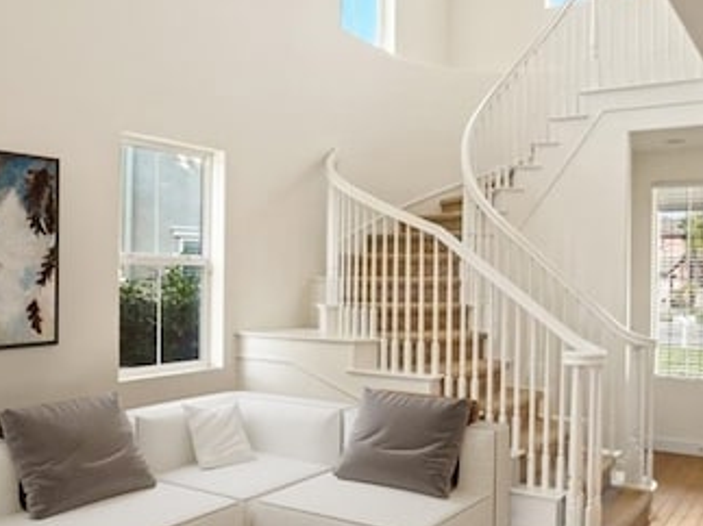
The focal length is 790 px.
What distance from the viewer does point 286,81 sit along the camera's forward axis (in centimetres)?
531

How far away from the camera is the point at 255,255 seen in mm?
5048

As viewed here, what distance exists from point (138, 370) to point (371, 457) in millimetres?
1459

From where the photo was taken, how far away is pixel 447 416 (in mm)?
3694

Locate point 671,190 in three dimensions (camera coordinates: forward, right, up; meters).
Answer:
(6.56, 2.69, 0.61)

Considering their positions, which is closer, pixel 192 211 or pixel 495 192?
pixel 192 211

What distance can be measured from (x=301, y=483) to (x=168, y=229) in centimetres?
172

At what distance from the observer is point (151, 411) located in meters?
3.99

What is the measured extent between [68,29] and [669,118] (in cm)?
387

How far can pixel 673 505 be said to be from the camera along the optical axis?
16.2ft

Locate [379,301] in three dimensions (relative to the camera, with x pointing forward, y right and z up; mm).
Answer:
(4957, 180, -242)

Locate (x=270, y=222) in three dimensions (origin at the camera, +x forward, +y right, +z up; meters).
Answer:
(5.17, -0.52, 0.26)

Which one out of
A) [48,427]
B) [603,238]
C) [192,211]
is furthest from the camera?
[603,238]

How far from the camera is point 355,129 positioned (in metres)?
5.98

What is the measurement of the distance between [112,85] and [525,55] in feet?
10.1

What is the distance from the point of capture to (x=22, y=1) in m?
3.70

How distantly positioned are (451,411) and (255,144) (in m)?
2.28

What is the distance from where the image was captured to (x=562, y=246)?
5.79 m

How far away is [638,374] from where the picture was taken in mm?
4965

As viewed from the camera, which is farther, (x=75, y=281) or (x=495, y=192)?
(x=495, y=192)

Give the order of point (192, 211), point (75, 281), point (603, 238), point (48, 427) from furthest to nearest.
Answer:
1. point (603, 238)
2. point (192, 211)
3. point (75, 281)
4. point (48, 427)

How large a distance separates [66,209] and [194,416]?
122 cm
